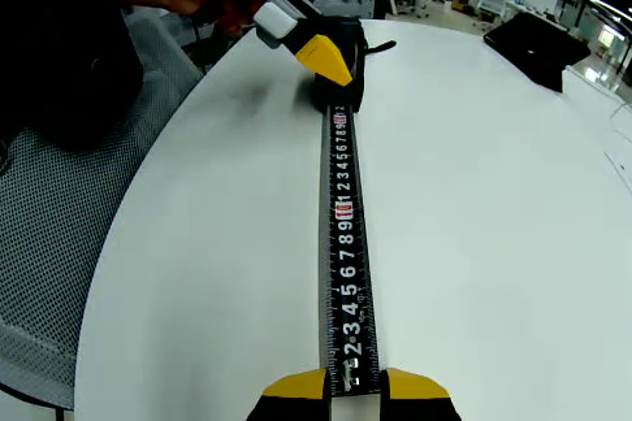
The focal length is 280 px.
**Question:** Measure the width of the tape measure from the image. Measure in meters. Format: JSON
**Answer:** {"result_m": 0.025}

